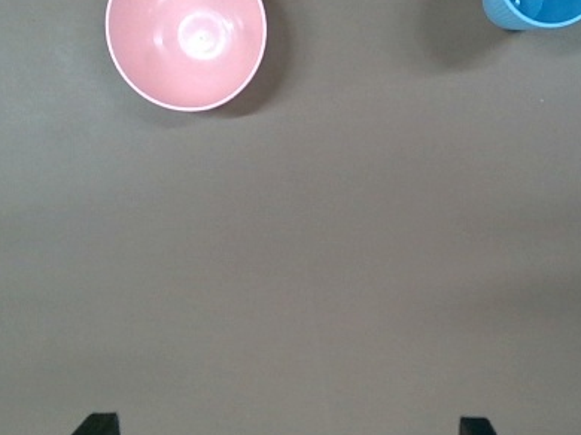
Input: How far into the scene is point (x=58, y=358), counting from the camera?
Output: About 60.5 cm
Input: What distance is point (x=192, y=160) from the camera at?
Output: About 55.8 cm
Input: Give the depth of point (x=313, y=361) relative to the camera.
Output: About 57.7 cm
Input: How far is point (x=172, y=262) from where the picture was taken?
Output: About 57.6 cm
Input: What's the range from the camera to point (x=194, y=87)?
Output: About 52.9 cm
